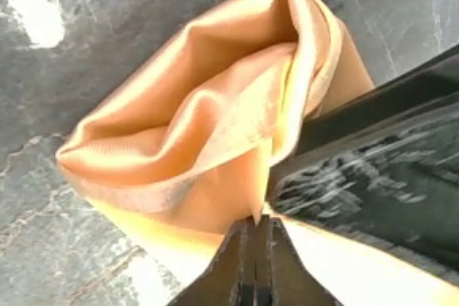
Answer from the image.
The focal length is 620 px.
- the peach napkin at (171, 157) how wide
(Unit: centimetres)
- I'd say 4.0 centimetres.
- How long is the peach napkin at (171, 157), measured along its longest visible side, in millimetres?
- My estimate is 75 millimetres.
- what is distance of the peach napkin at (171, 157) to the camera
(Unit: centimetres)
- Maybe 14.7 centimetres.
